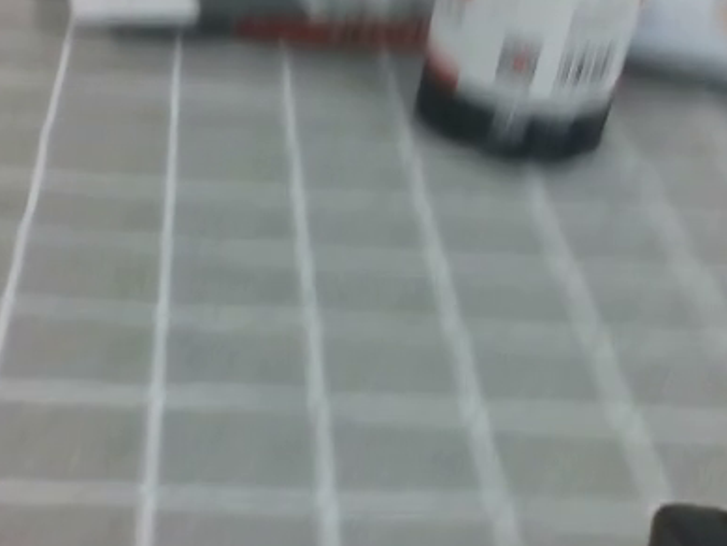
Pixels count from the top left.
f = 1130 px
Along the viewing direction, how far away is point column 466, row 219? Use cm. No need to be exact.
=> Estimated at 44 centimetres.
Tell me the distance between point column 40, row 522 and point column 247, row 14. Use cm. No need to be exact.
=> That's roughly 30 centimetres.
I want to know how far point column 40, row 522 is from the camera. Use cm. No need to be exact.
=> I'd estimate 28 centimetres.
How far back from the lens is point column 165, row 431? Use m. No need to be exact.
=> About 0.32 metres.
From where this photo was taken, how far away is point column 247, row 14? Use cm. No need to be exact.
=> About 52 centimetres from the camera.
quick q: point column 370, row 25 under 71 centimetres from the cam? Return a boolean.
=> true
